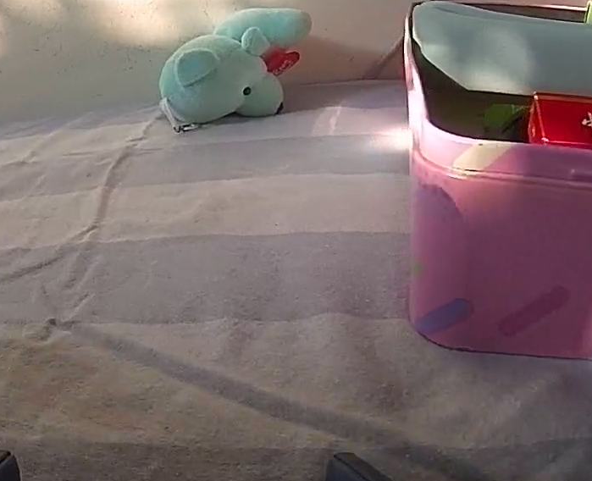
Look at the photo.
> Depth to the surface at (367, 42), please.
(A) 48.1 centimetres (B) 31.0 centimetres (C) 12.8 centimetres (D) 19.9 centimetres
(A) 48.1 centimetres
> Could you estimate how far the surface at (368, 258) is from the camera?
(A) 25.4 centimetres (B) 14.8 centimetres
(A) 25.4 centimetres
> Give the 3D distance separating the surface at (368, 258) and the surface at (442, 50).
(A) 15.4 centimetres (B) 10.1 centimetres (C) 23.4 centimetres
(B) 10.1 centimetres
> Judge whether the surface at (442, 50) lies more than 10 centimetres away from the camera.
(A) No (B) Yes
(B) Yes
